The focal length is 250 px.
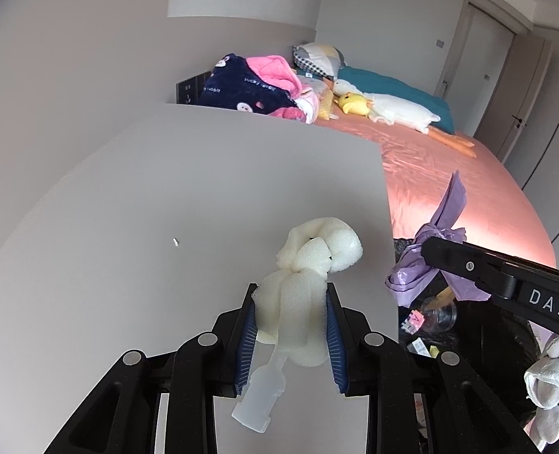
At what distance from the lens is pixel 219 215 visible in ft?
0.884

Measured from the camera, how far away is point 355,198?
324mm

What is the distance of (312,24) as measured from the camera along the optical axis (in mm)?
1897

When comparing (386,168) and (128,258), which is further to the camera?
(386,168)

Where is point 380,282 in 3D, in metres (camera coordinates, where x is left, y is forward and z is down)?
(-0.102, 0.235, 0.056)

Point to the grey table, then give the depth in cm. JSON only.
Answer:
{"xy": [169, 204], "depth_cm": 27.3}

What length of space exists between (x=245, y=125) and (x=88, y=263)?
350 millimetres

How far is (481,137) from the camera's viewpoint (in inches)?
91.33

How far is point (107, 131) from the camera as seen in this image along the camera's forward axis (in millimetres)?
363

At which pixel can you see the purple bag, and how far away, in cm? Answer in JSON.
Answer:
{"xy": [410, 275], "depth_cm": 12.6}

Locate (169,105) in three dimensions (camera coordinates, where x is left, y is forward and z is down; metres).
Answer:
(0.257, 0.494, -0.281)

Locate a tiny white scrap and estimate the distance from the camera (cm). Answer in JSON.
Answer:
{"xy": [175, 242], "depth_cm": 23.7}

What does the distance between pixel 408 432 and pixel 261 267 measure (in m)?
0.200

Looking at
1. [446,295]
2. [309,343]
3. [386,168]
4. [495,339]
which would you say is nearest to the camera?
[309,343]

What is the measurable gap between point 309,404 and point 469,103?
4667 millimetres

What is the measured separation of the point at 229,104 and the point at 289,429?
0.655 m

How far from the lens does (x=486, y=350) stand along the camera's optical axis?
0.355m

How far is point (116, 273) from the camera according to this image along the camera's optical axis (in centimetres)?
20.3

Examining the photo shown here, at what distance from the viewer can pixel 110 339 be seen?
0.520ft

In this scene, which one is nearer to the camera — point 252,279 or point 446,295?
point 252,279
